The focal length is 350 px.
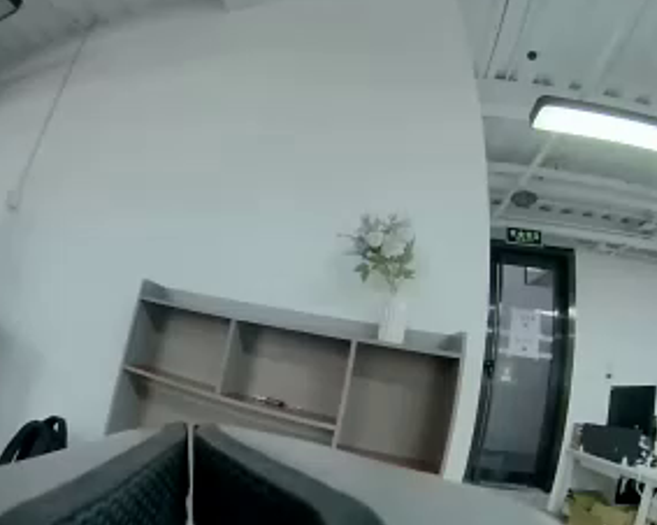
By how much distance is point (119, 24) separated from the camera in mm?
1613

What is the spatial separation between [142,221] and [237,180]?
1.338 feet

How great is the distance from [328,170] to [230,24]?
3.283 feet

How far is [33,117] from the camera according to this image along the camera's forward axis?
145.7cm

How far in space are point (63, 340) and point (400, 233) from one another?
124.6 centimetres

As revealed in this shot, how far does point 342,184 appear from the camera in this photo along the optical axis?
1.201 m

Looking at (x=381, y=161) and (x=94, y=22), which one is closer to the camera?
(x=381, y=161)

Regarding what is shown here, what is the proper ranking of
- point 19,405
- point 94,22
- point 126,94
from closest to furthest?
point 19,405 → point 126,94 → point 94,22

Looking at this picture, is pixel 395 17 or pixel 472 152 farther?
pixel 395 17

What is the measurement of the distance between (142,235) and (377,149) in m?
0.908

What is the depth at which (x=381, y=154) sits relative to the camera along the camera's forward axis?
1.227m

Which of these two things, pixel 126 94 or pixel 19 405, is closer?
pixel 19 405

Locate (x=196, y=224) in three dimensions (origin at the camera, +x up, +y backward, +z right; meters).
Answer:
(0.138, -1.186, -0.462)

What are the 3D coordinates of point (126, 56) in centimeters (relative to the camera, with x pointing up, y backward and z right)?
(114.5, -150.5, -100.8)

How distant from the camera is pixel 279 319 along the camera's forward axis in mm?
1076

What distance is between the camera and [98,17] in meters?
1.613

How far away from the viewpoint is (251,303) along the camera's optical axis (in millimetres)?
1098

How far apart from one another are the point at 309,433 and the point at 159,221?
895 millimetres

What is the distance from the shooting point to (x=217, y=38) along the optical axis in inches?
57.85

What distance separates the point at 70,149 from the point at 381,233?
4.927 ft

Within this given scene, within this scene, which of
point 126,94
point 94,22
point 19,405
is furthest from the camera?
point 94,22

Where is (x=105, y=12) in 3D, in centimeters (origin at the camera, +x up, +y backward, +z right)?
(161.4, -159.4, -125.8)

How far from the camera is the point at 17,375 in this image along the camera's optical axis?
1031 mm
